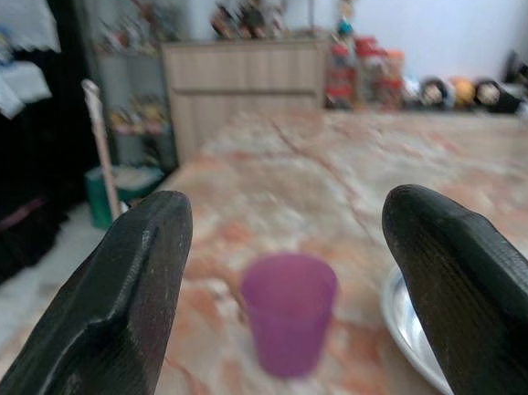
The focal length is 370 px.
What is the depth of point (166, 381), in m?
0.30
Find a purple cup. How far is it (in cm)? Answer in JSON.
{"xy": [290, 289], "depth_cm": 28.0}
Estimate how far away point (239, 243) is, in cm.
46.7
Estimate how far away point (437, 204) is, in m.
0.08
